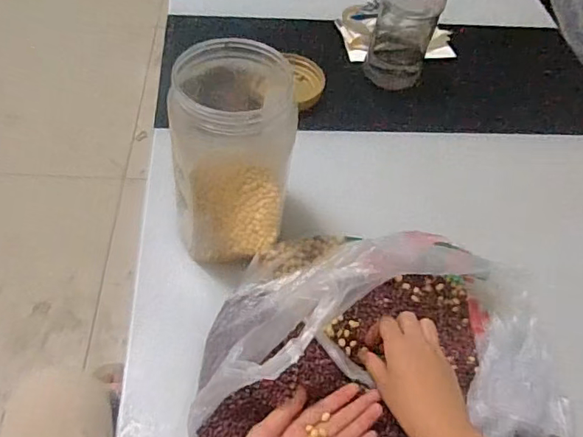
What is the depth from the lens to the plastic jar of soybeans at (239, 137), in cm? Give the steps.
Edges: (225, 38), (246, 262)
True size across the view ~ 22.5 cm
Apparent size = sqrt((246 - 225)**2 + (262 - 38)**2) = 225 px
Focal length ~ 530 px
Depth = focal length * true size / apparent size = 530 * 22.5 / 225 = 53.0 cm
